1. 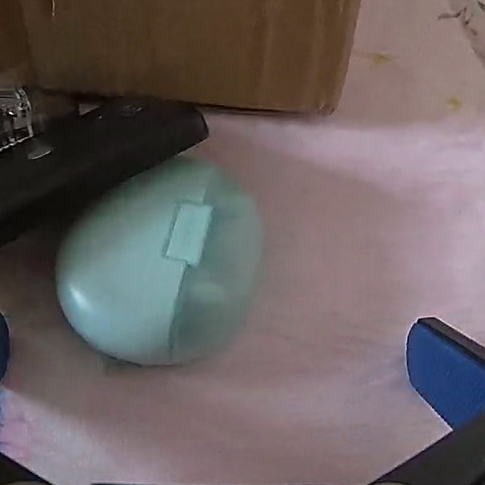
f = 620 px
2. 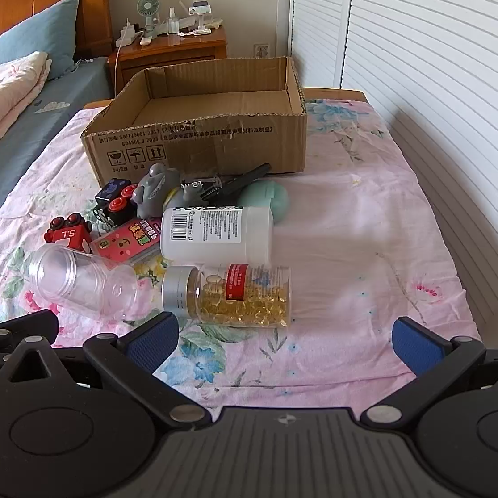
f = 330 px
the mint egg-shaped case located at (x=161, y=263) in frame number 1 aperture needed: 5.3cm.
